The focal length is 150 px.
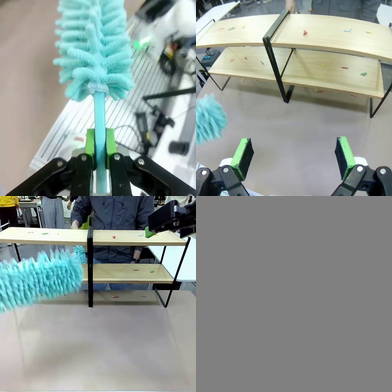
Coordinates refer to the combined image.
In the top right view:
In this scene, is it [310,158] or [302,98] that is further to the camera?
[302,98]

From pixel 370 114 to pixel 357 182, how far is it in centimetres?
60.4

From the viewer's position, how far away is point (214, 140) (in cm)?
63.9

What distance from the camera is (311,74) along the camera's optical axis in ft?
1.85

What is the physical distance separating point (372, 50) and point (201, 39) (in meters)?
0.67

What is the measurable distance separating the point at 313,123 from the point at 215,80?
2.203ft

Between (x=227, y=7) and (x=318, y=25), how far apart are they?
6.387 feet

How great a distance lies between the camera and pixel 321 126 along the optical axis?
0.62 metres

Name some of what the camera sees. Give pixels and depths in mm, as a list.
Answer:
- shelves [332, 36]: 393 mm

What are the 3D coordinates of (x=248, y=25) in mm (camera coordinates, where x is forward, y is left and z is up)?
(507, 176, 285)

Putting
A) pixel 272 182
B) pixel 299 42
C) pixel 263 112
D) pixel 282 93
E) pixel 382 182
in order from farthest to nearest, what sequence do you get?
pixel 263 112 → pixel 282 93 → pixel 272 182 → pixel 299 42 → pixel 382 182

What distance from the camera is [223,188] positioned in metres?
0.09

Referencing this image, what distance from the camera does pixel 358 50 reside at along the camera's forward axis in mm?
352

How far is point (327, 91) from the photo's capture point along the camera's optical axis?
2.313ft

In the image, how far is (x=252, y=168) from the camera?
553 millimetres

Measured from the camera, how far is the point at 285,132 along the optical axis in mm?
623

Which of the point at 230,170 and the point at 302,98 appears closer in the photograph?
the point at 230,170

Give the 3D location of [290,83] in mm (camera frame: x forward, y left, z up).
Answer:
(558, 12, 57)
